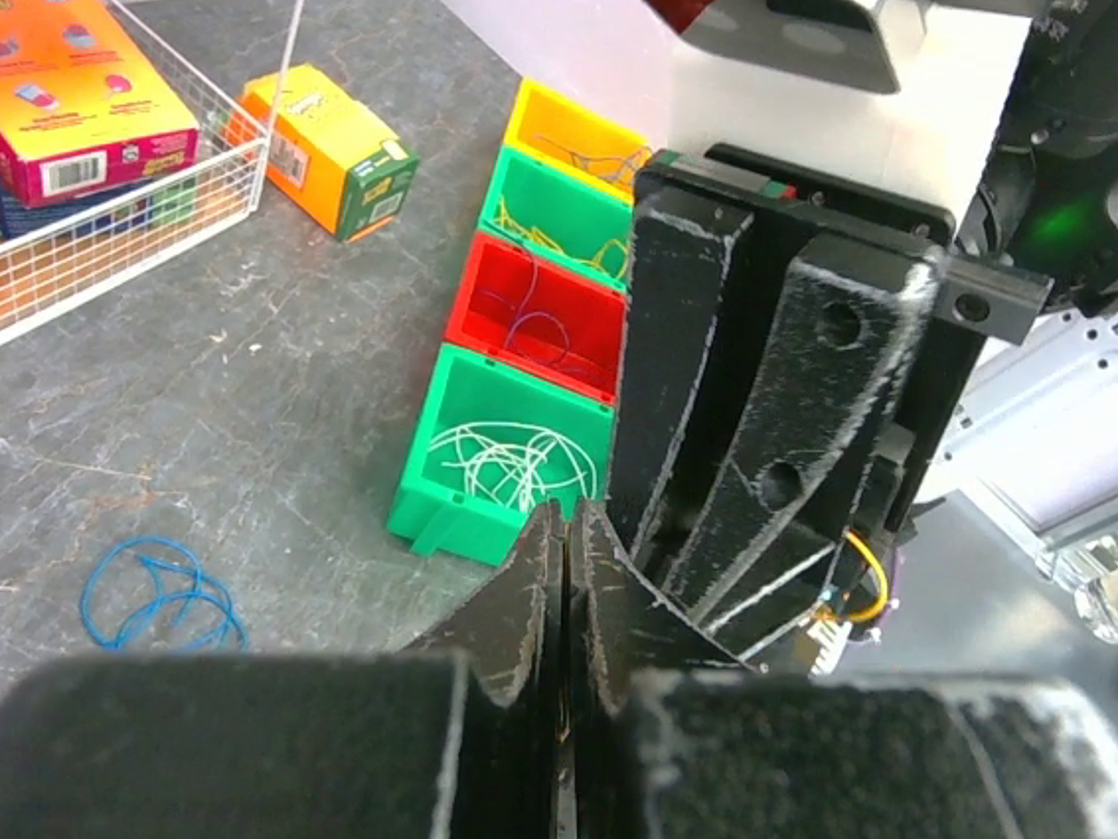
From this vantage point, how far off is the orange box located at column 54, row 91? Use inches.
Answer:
Close to 17.3 in.
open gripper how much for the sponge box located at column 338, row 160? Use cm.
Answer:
It's about 11.8 cm across.
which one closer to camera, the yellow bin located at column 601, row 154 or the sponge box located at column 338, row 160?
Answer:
The sponge box.
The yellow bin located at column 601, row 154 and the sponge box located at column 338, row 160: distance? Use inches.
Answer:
About 11.8 in, straight-line.
